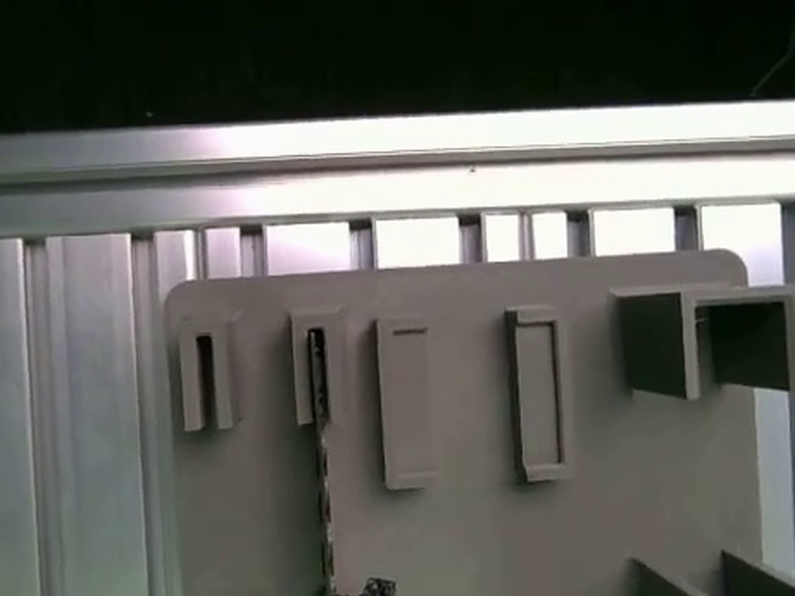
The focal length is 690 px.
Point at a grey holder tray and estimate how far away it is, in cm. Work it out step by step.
Position in the image: (514, 479)
Opposite edges: (179, 522), (758, 488)
Span in the image = sqrt((758 - 179)^2 + (522 - 488)^2) = 580 px
Real span: about 20.8 cm
Depth = focal length * real span / span in the image = 690 * 20.8 / 580 = 24.7 cm
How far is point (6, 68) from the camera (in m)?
0.92
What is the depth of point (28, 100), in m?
0.92
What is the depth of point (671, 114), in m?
0.25
